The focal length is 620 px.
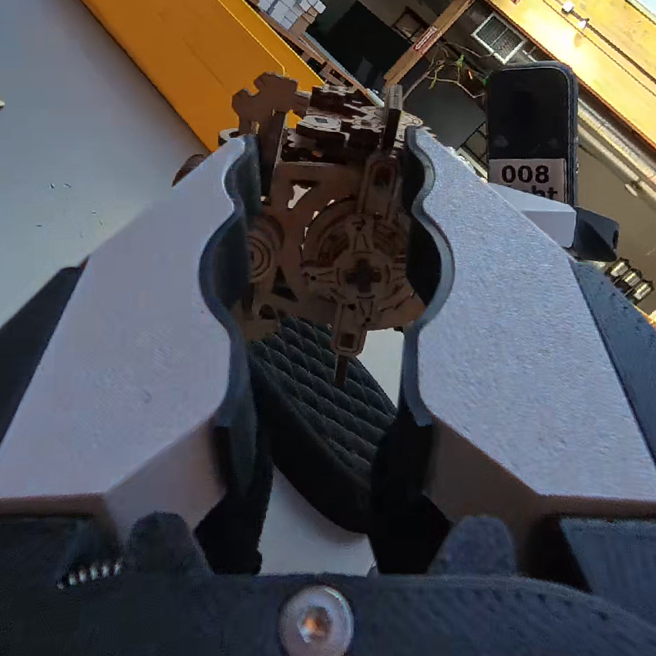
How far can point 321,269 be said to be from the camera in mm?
149

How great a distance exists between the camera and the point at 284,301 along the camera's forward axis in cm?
15.8

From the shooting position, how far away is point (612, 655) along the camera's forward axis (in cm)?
5.5

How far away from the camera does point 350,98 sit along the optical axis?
15.1 cm

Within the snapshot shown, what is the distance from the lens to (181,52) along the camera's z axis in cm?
52.8

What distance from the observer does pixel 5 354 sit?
3.25 inches

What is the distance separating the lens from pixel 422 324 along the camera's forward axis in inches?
3.39

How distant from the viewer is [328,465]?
296 mm

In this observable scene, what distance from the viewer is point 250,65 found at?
0.500 m
